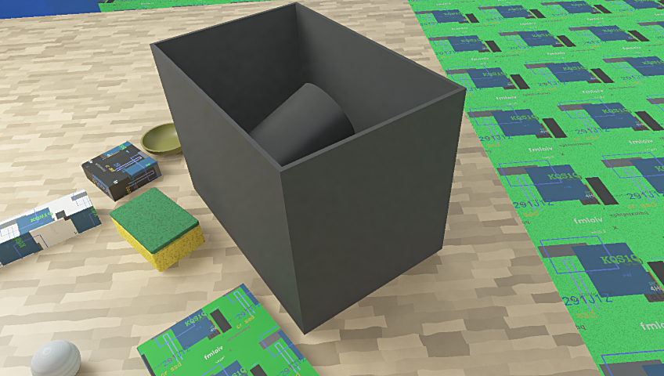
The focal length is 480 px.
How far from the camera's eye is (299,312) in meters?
0.483

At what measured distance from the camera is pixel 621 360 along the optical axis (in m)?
1.111

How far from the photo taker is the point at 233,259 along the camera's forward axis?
588mm

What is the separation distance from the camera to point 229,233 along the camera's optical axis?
0.613 m

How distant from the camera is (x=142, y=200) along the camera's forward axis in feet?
2.039

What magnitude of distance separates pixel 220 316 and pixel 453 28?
7.945 ft

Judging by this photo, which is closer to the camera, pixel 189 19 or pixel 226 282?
pixel 226 282

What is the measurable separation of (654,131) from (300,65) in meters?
1.664

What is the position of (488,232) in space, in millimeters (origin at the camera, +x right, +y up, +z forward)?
(197, -56, 603)

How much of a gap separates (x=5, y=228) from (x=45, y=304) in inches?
4.90

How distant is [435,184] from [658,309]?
3.467ft

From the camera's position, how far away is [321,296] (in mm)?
484

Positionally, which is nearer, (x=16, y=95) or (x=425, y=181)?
(x=425, y=181)

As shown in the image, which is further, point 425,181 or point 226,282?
point 226,282

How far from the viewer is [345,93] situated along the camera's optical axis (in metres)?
0.617

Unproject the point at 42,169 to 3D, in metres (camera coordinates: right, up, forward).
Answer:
(-0.452, 0.029, 0.747)

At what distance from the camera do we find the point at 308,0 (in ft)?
4.137
